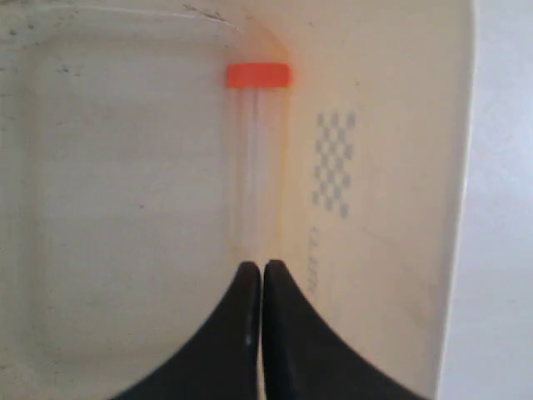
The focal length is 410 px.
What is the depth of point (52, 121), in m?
0.22
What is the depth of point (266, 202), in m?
0.26
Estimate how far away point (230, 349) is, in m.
0.07
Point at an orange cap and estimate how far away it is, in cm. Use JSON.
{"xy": [265, 75], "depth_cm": 22.9}
